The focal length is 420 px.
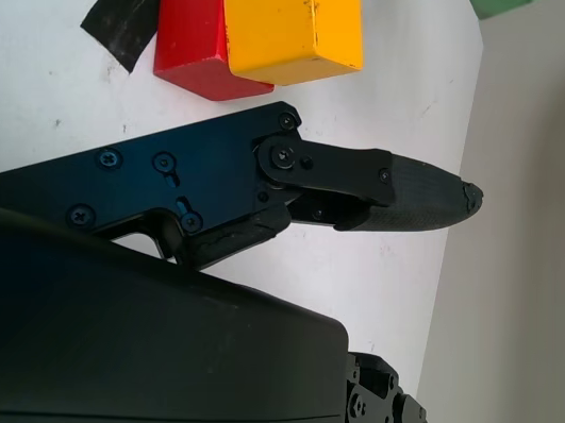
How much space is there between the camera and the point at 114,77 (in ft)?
0.697

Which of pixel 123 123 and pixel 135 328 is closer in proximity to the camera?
pixel 135 328

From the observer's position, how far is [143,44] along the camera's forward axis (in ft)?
0.739

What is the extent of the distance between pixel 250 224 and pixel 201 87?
0.172 meters

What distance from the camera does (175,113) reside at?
9.59 inches

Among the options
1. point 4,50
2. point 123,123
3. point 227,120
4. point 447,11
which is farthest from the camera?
point 447,11

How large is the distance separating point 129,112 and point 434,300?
618 millimetres

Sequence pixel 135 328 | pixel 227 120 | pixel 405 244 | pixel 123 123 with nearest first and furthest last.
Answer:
pixel 135 328, pixel 227 120, pixel 123 123, pixel 405 244

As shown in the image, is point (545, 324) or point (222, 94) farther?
point (545, 324)

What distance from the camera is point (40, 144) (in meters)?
0.186

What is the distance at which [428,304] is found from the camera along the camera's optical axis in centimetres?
66.2

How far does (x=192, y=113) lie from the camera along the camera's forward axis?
254 millimetres

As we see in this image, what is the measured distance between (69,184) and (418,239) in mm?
586

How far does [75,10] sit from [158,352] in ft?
0.619

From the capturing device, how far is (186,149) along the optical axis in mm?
87

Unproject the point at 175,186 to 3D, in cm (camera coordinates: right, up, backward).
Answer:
(-2.1, 0.5, -8.4)

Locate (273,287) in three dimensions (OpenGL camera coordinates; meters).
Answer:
(-0.006, -0.059, -0.323)

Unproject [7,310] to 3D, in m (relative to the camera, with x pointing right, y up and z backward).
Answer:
(-0.033, -0.012, -0.053)

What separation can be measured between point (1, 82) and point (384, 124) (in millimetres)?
398

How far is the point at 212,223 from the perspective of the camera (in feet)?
0.279

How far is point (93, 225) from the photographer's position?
76mm

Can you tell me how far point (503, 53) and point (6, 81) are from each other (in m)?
0.981

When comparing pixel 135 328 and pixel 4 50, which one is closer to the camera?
pixel 135 328
